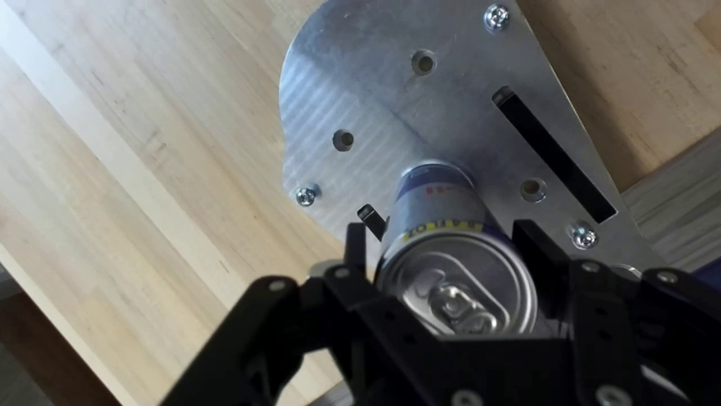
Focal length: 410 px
The actual distance between the yellow letters at (444,225) and the metal plate at (450,112) is close to 5 in.
In the depth comparison of the spot at (65,204) and the metal plate at (450,112), the closer one is the metal plate at (450,112).
Taking depth into account, the can at (454,254) and the worktop at (186,168) are 11 in apart.
The extra depth of the worktop at (186,168) over the spot at (552,223) is 3 in.
The spot at (38,299) and the spot at (44,177) are 5 in apart.
